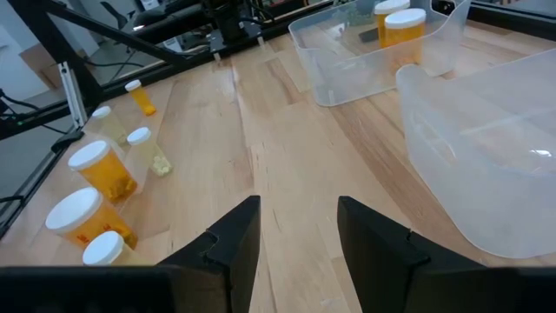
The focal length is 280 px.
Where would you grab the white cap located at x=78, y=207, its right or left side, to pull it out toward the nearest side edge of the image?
left
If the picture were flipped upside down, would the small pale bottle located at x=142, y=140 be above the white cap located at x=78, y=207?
no
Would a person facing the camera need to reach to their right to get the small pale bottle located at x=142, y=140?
yes
